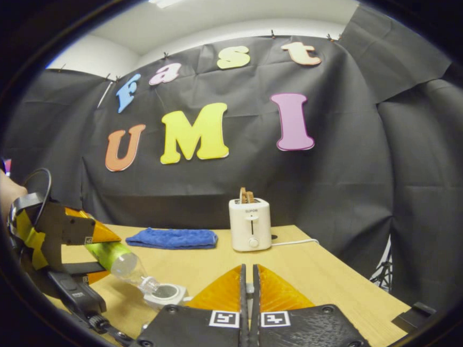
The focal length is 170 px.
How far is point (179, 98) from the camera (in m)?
0.77
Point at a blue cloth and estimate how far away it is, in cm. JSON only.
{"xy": [173, 237], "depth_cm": 56.6}
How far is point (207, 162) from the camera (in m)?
0.74
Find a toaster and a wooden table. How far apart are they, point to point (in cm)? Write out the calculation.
Toaster: at (250, 224), depth: about 50.1 cm
Wooden table: at (336, 292), depth: about 24.3 cm
Gap in the image plane: about 19.8 cm
Depth gap = 50.1 - 24.3 = 25.8 cm
Straight-line distance = sqrt(gap in the image plane^2 + depth gap^2) = sqrt(19.8^2 + 25.8^2) = 32.5 cm
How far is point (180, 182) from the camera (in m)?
0.73
